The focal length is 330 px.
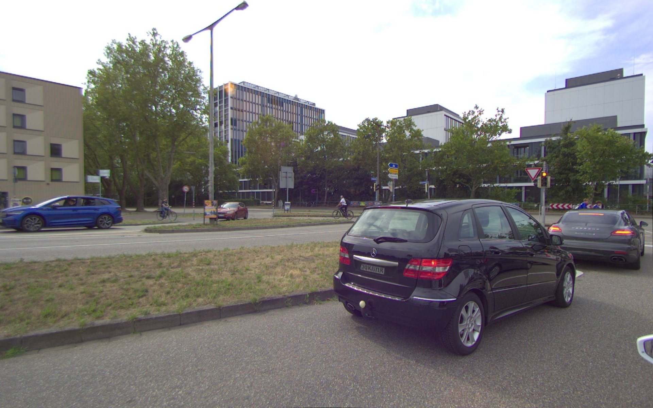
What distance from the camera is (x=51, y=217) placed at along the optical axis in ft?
49.0

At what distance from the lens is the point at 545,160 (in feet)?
132

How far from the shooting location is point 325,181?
5713 cm

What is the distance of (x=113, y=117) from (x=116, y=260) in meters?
41.2

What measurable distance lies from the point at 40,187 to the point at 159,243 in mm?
40485

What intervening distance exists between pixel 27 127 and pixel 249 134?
31907 millimetres

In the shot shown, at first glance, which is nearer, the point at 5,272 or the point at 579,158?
the point at 5,272

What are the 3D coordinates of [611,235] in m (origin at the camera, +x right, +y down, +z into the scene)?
(6.59, 0.65, 7.82)

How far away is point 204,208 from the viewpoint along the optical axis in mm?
16947

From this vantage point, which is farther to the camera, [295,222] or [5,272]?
[295,222]

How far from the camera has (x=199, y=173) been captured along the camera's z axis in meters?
71.8

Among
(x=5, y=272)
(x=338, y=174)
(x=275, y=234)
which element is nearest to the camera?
(x=5, y=272)

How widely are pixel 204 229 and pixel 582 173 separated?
128 ft

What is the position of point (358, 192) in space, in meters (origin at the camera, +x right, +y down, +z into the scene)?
(4.75, -2.19, 53.98)

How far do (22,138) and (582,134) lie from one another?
59756 millimetres

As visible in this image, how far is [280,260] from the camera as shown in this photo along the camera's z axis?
23.0ft

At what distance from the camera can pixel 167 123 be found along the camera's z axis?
40.5 metres

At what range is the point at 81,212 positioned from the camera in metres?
15.9

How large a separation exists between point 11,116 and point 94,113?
13561 mm

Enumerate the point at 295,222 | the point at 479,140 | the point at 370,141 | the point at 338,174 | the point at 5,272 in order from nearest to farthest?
the point at 5,272 → the point at 295,222 → the point at 479,140 → the point at 370,141 → the point at 338,174

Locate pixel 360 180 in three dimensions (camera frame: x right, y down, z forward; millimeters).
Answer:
(5007, -3950, 53258)

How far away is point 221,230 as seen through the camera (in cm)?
1446

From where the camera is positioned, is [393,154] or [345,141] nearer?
[393,154]
